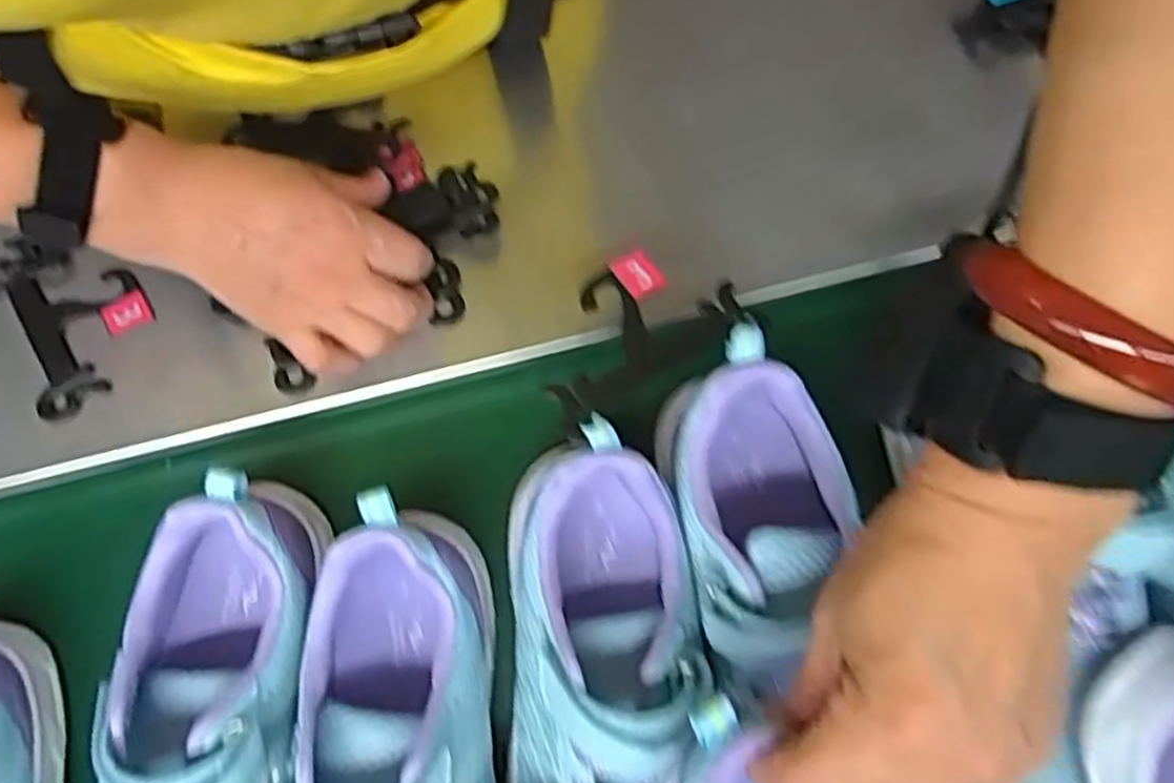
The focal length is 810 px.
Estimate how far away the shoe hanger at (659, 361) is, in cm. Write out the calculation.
Edges: (560, 411), (731, 284)
Real size: about 9.6 cm
Size in the image = sqrt((731 - 560)^2 + (411 - 284)^2) = 213 px
Depth = focal length * real size / size in the image = 810 * 9.6 / 213 = 36.5 cm
